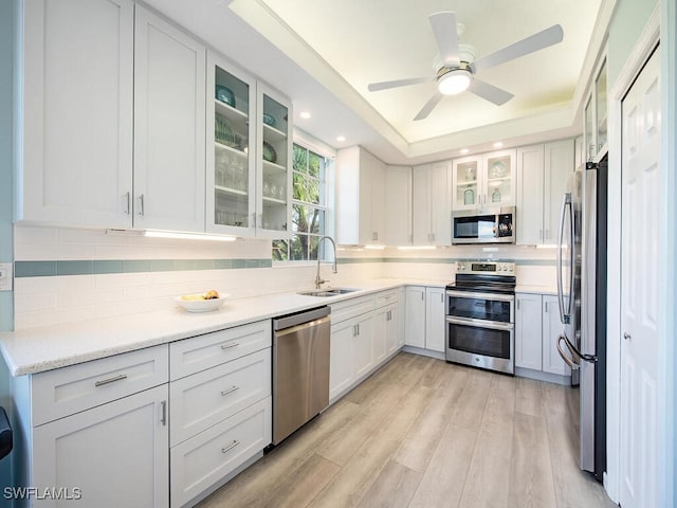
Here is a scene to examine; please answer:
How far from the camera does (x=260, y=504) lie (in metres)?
1.51

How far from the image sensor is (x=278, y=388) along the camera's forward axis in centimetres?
187

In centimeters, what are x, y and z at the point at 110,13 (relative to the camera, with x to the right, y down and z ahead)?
(-110, -116, 140)

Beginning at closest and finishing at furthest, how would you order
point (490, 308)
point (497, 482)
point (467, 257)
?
1. point (497, 482)
2. point (490, 308)
3. point (467, 257)

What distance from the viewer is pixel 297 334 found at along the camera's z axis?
6.57ft

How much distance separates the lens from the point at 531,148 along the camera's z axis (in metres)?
3.39

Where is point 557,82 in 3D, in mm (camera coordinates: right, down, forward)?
(2075, -1625, 2740)

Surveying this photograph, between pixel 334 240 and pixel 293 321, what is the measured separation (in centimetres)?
167

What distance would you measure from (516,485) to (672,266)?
58.2 inches

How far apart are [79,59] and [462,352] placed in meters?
3.92

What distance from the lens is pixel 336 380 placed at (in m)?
2.51

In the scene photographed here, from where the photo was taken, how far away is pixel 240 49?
1.84 meters

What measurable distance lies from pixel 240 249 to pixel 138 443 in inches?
56.9

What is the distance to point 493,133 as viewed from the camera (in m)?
3.22

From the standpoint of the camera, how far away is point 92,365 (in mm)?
1093

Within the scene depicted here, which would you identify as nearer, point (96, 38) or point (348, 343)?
point (96, 38)

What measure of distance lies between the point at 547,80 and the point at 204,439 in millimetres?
3893

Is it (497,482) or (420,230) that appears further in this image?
(420,230)

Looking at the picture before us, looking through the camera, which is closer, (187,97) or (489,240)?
(187,97)

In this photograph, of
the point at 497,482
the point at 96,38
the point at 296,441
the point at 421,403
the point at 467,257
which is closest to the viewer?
the point at 96,38

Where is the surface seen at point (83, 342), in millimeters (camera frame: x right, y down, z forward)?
(-1043, 361, 1184)

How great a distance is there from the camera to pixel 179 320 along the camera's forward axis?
1.60 metres

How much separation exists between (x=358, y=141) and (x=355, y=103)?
693 mm
